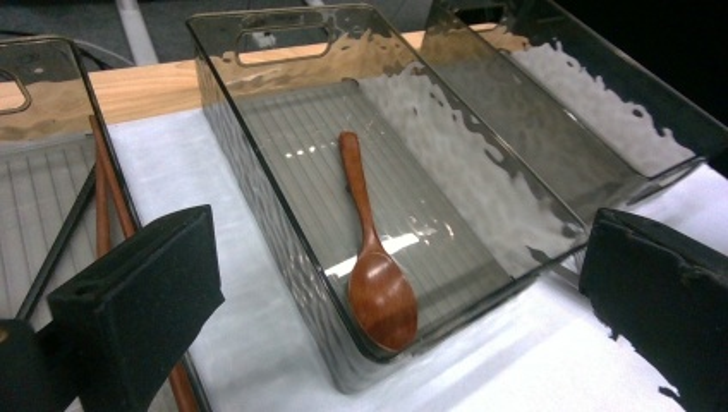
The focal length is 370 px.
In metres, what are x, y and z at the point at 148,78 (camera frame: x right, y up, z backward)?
(-0.203, 0.121, -0.349)

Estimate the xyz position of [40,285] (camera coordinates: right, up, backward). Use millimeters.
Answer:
(-175, -43, -200)

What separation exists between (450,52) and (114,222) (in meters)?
0.324

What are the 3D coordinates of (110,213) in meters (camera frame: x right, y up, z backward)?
(-0.159, -0.004, -0.233)

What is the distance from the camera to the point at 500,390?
0.738 feet

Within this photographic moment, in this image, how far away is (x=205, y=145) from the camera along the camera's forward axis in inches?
11.40

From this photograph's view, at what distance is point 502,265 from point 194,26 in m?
0.278

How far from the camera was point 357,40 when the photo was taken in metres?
0.340

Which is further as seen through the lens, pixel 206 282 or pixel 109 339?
pixel 206 282

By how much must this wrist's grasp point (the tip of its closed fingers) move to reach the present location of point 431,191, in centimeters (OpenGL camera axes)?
(4.6, 2.0, -19.4)

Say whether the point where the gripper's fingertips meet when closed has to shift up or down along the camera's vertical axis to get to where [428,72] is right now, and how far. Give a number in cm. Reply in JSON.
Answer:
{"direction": "up", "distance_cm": 11.0}

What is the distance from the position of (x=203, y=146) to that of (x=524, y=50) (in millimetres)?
397

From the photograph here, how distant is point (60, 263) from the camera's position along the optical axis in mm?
213

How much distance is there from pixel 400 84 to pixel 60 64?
0.235m

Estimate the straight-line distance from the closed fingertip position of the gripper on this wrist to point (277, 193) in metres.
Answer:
0.088

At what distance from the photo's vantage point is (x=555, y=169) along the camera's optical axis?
1.012ft

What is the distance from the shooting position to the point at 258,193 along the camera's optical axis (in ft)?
0.727

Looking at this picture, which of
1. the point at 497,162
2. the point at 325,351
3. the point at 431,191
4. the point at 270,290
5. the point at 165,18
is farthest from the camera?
the point at 165,18

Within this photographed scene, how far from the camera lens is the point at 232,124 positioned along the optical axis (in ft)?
0.738

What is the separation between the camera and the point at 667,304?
6.7cm

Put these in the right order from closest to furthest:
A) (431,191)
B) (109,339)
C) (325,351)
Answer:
(109,339)
(325,351)
(431,191)

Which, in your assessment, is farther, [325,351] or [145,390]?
[325,351]

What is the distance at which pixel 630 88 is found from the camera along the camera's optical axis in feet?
1.229

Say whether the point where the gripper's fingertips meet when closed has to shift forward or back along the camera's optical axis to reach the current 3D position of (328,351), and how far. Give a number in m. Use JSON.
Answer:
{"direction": "forward", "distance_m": 0.083}

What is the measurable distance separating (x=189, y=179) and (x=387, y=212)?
0.147 meters

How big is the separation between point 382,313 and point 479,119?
146 millimetres

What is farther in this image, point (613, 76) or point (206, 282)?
point (613, 76)
